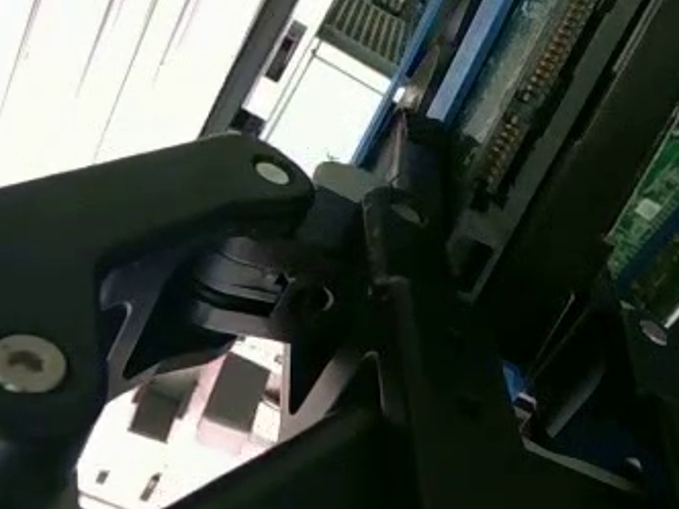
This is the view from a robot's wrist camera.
[INFO] depth to the point at x=11, y=471: 3 inches
[INFO] the point at x=657, y=197–the point at x=334, y=276 distance: 17 inches
[INFO] viewer distance to the point at x=561, y=90: 5 inches
[INFO] the point at x=639, y=246-the point at x=334, y=276 closer to camera: The point at x=334, y=276
